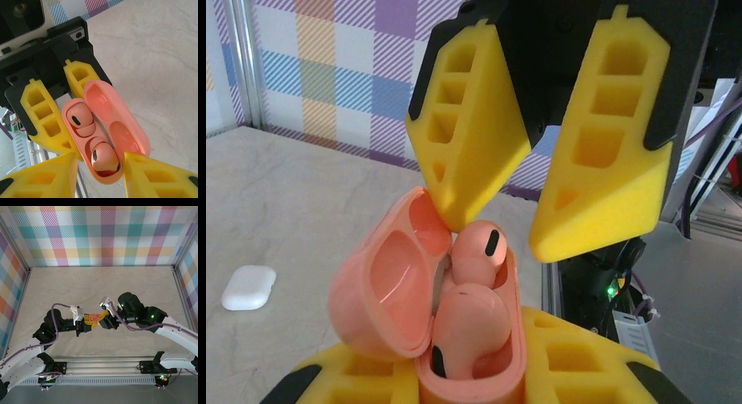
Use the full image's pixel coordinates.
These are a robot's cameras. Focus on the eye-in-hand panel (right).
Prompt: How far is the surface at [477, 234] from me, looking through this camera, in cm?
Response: Around 8.9 centimetres.

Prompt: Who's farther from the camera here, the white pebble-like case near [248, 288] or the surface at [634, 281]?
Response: The surface at [634, 281].

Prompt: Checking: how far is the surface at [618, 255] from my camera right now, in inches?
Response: Around 15.8 inches.

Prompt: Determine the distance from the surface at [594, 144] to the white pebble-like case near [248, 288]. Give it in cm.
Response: Around 41.1 centimetres.

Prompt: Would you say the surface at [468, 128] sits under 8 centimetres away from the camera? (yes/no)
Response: No.

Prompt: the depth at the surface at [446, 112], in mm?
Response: Around 102 millimetres.

